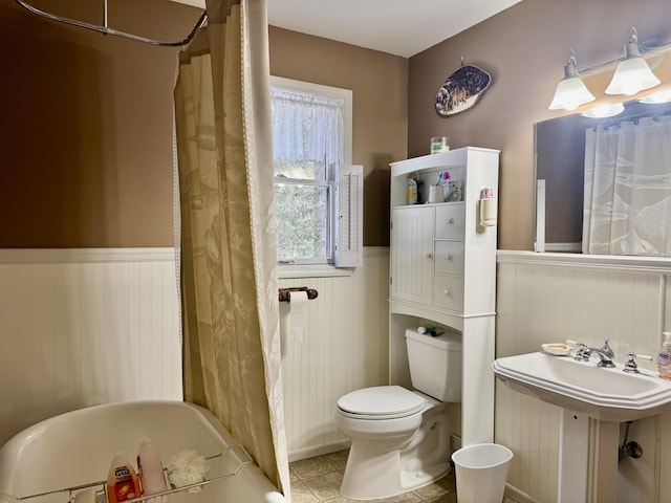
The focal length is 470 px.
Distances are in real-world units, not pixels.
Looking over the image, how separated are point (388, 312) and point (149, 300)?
4.92 ft

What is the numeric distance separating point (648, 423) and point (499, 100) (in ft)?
5.48

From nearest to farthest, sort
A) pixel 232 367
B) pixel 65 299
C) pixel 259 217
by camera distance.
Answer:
pixel 259 217 < pixel 232 367 < pixel 65 299

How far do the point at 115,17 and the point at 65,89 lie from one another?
17.3 inches

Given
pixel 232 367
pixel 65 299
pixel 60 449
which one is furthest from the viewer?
pixel 65 299

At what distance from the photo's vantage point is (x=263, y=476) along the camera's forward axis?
53.8 inches

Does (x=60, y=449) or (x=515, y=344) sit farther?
(x=515, y=344)

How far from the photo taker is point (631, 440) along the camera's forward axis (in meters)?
1.89

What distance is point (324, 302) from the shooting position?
2.89 metres

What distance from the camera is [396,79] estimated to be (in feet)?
10.3

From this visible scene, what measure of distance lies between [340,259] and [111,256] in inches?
50.2

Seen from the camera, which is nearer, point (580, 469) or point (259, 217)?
point (259, 217)

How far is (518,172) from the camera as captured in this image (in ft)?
7.90

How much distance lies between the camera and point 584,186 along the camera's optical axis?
6.81ft

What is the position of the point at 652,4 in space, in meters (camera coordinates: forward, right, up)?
(1.85, 1.25, 0.97)

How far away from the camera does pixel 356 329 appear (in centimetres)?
302

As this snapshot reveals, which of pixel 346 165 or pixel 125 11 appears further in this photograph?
pixel 346 165

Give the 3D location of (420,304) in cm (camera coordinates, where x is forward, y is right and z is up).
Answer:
(274, 50, -31)

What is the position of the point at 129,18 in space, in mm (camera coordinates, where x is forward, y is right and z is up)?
(2312, -1016, 1150)

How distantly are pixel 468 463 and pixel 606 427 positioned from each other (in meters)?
0.85

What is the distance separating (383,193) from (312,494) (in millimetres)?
1825

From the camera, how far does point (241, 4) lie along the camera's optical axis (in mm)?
1257

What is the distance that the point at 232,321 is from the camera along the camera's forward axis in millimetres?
1518
